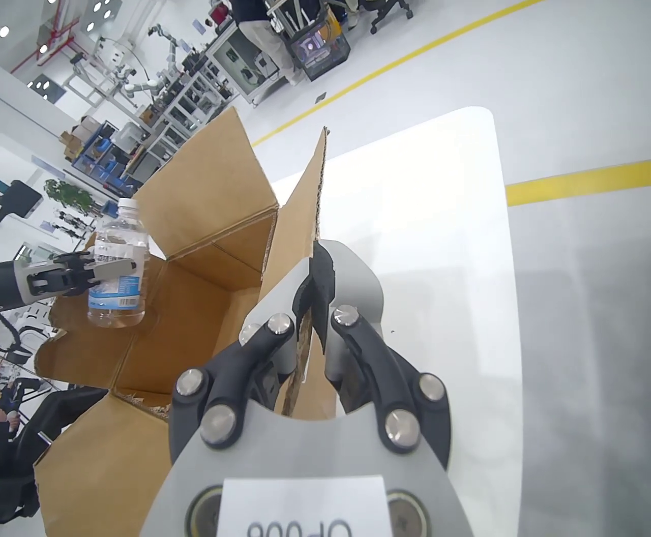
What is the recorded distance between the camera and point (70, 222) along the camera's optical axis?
515.5cm

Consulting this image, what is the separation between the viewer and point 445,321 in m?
0.27

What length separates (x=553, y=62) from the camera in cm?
100.1

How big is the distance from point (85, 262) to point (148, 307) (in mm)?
132

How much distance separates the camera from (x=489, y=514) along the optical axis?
177 mm

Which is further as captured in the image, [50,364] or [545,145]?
[545,145]

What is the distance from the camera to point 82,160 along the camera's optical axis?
4.47 metres

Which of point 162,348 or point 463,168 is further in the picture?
point 162,348

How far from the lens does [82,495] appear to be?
0.614ft

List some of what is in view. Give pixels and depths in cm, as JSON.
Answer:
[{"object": "bottle", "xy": [118, 300], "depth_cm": 31.5}]

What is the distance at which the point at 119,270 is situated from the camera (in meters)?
0.31

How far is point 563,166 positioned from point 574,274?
0.43 metres

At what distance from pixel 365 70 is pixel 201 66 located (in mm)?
3971

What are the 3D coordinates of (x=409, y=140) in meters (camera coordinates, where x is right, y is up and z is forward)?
(0.169, 0.222, 0.435)

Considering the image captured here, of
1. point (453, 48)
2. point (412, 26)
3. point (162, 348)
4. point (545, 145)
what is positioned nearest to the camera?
point (162, 348)

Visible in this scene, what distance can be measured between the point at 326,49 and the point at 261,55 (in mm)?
991

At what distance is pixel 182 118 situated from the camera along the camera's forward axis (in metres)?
4.34

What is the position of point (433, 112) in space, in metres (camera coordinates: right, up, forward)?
(0.666, 0.850, 1.332)
